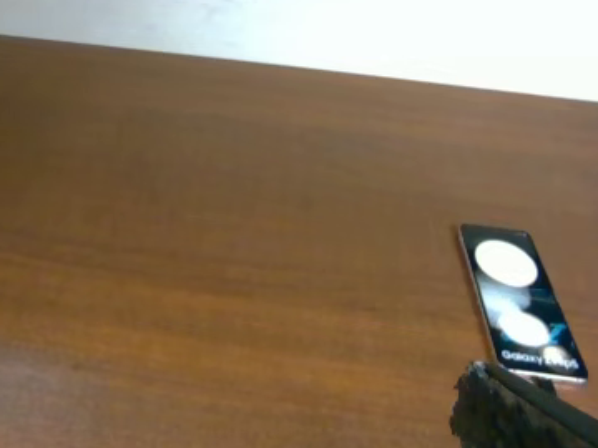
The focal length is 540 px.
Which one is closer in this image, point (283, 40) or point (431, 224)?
point (431, 224)

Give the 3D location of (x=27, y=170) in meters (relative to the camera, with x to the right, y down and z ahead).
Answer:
(-0.287, -0.057, 0.534)

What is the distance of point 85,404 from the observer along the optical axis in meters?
0.376

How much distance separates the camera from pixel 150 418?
0.379 meters

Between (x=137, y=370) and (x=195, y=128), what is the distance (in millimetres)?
322

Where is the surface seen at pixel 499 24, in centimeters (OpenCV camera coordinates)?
(26.0, -26.4, 74.1)

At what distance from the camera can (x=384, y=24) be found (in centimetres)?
73.5

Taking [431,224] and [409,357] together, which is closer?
[409,357]

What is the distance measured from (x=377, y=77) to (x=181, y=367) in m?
0.534

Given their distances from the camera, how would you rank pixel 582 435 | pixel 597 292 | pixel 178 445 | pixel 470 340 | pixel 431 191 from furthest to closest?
pixel 431 191 > pixel 597 292 > pixel 470 340 > pixel 178 445 > pixel 582 435

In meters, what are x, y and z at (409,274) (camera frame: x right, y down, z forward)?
(0.099, 0.046, 0.523)

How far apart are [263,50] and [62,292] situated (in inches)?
18.35

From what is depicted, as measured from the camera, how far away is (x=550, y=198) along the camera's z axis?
64.4cm

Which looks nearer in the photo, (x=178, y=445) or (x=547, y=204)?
(x=178, y=445)

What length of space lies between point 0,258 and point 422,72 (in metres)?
0.605

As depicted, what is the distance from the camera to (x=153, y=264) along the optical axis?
1.559 feet

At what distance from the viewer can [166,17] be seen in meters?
0.717

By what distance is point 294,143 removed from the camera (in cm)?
64.1

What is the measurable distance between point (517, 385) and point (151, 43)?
75.2 cm

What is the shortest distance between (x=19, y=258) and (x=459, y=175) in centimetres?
48.0

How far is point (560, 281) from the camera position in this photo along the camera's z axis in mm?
551

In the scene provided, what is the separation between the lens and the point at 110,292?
446mm

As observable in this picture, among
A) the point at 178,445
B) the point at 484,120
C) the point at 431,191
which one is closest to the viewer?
the point at 178,445
